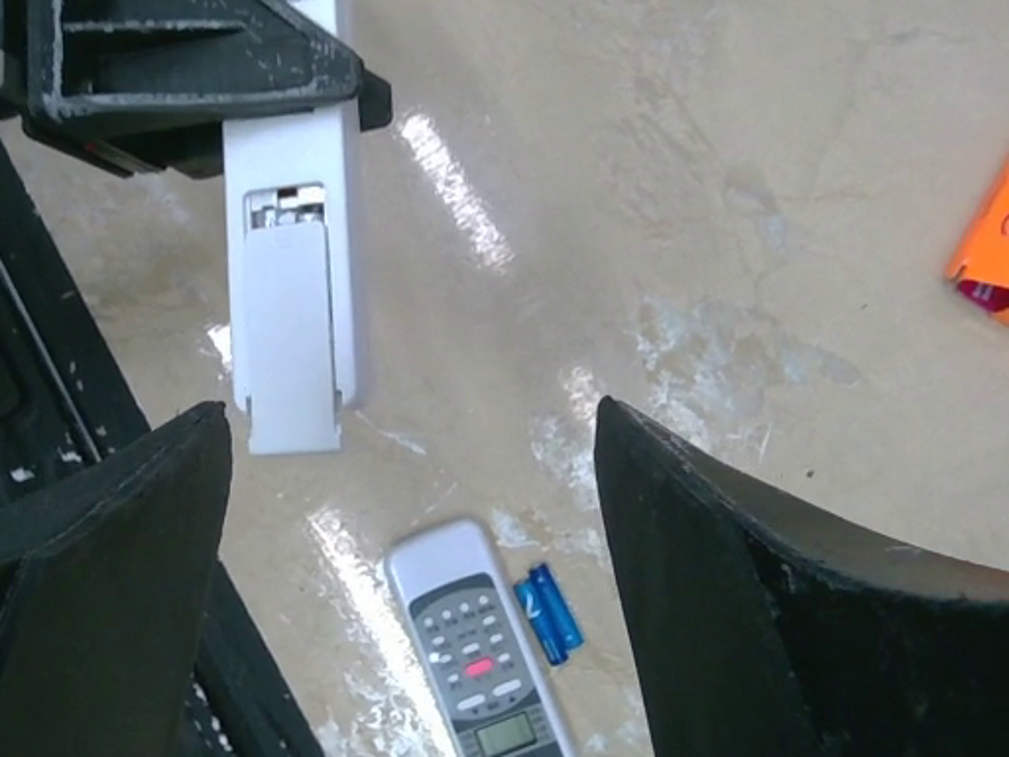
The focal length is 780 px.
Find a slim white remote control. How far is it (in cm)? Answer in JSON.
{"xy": [467, 626], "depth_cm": 37.9}
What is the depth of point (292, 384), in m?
0.203
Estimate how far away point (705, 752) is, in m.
0.091
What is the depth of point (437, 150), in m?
0.435
